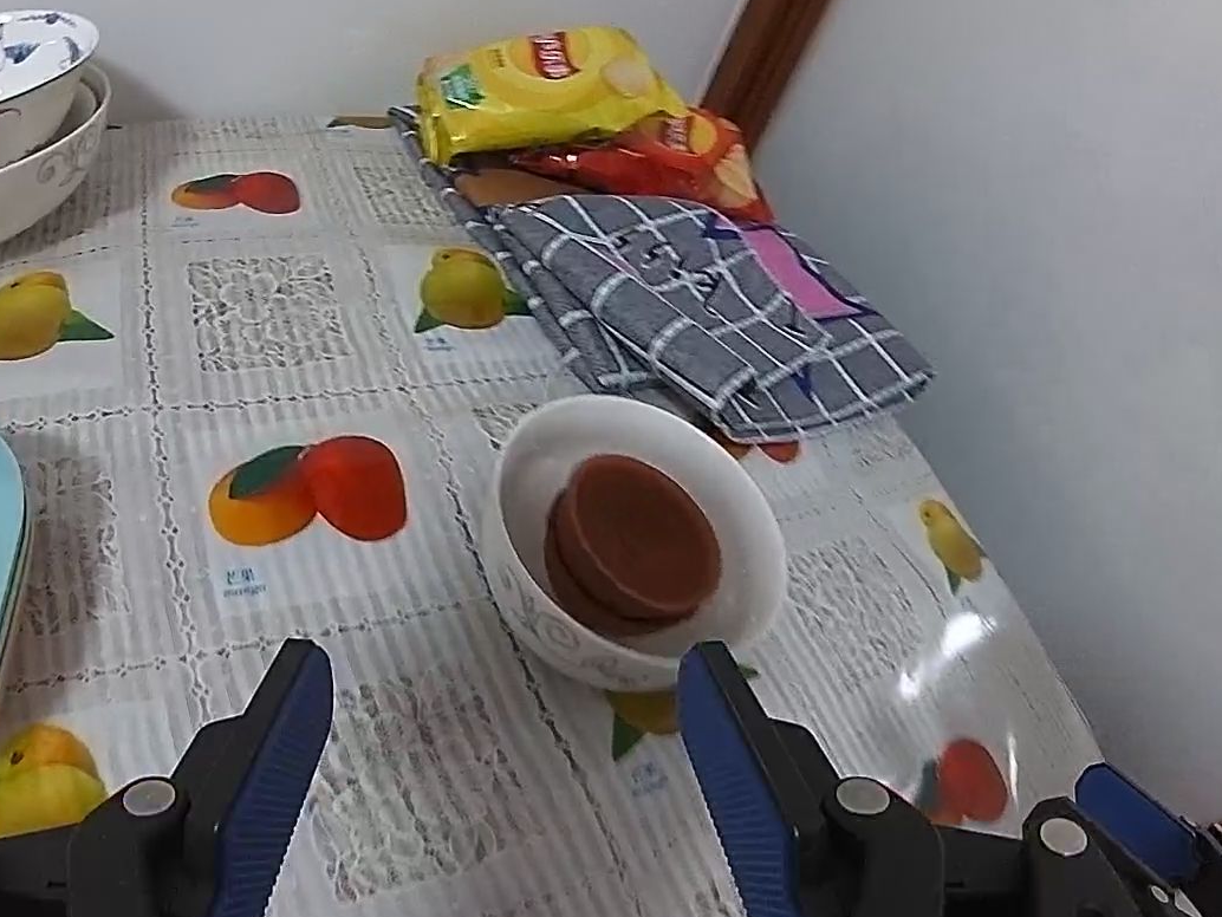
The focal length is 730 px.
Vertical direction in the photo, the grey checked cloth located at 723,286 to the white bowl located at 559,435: down.
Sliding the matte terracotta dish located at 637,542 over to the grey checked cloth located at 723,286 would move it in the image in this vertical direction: up.
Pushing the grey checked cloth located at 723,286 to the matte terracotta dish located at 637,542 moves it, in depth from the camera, closer
